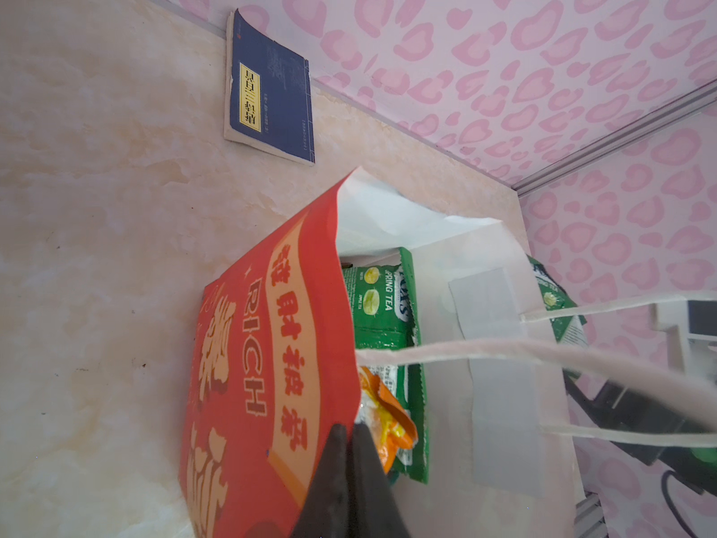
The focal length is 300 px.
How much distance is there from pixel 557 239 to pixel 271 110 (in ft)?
2.585

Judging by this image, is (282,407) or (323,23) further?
(323,23)

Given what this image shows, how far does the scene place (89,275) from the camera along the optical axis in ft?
0.880

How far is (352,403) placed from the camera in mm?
90

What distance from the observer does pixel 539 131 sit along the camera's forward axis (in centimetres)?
70.6

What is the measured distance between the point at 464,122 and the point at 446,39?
19.6cm

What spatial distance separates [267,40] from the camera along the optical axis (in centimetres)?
45.3

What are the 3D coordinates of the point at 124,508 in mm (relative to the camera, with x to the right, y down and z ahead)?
(-195, 187, 243)

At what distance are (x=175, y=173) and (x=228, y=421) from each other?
28.7cm

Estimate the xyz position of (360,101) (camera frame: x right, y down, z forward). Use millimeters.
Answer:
(3, -301, 578)

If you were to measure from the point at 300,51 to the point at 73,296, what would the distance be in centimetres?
44.9

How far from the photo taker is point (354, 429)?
8.8 cm

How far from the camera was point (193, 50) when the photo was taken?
1.272 ft

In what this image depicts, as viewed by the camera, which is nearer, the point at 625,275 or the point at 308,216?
the point at 308,216

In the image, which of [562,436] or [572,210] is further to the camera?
[572,210]

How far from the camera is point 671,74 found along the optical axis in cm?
59.1

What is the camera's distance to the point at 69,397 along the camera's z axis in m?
0.241
